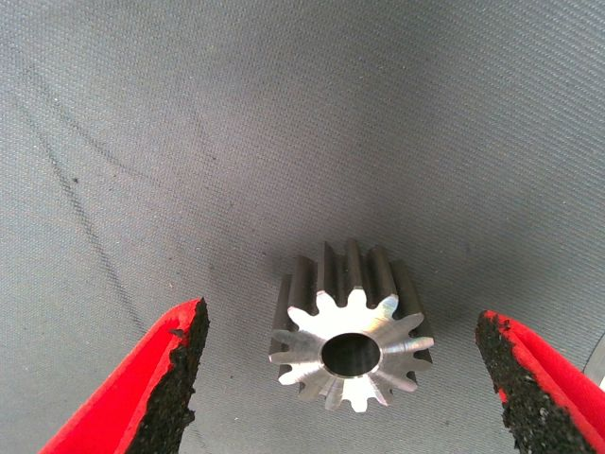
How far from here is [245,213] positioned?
106 mm

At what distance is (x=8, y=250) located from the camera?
0.381 feet

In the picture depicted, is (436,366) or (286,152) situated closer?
(286,152)

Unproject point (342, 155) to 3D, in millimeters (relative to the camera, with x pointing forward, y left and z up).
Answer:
(98, -9, 20)

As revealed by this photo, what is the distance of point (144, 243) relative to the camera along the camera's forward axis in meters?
0.112

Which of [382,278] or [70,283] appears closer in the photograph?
[382,278]

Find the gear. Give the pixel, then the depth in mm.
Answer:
[352, 323], 88 mm

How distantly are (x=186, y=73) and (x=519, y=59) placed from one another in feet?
0.262

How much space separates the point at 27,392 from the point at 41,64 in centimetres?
12.8

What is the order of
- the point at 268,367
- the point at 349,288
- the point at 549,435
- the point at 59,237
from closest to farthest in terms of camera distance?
the point at 549,435 < the point at 349,288 < the point at 59,237 < the point at 268,367

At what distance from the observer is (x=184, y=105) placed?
0.094 metres

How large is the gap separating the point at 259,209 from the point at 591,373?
5.01 inches

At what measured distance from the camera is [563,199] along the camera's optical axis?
0.101 meters

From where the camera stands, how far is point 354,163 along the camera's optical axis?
0.099m

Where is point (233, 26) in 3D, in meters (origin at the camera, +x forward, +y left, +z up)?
(0.085, 0.017, 0.048)

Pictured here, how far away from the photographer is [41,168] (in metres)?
0.103

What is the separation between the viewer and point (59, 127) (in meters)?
0.098

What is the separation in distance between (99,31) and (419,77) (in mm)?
77
